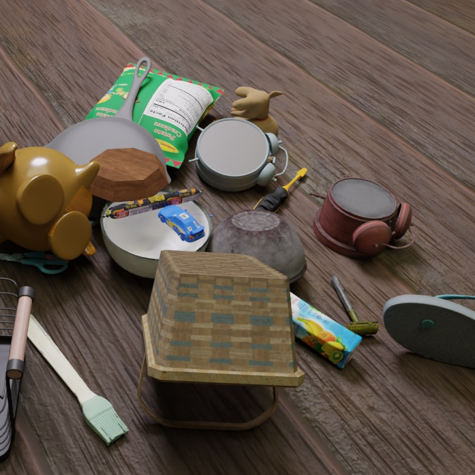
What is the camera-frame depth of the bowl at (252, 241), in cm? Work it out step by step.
Edge pixels: (212, 232), (306, 268)
Real span across the line of sight: about 13.9 cm
Span in the image = sqrt((306 - 212)^2 + (268 - 232)^2) = 101 px
Focal length: about 630 px
Distance = focal length * real span / span in the image = 630 * 13.9 / 101 = 86.7 cm
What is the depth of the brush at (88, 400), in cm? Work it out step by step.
Edge pixels: (30, 315), (117, 439)
Real span across the line of sight: about 17.9 cm
Span in the image = sqrt((117 - 30)^2 + (439 - 315)^2) = 151 px
Distance = focal length * real span / span in the image = 630 * 17.9 / 151 = 74.7 cm
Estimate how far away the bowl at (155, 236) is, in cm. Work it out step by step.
Edge pixels: (100, 229), (211, 229)
Real span across the line of sight: about 15.6 cm
Span in the image = 211 - 100 = 111 px
Distance = focal length * real span / span in the image = 630 * 15.6 / 111 = 88.5 cm
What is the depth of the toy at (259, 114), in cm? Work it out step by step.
Edge pixels: (231, 115), (276, 121)
Real span across the line of sight: about 8.1 cm
Span in the image = sqrt((276 - 231)^2 + (121 - 115)^2) = 45 px
Distance = focal length * real span / span in the image = 630 * 8.1 / 45 = 113.4 cm
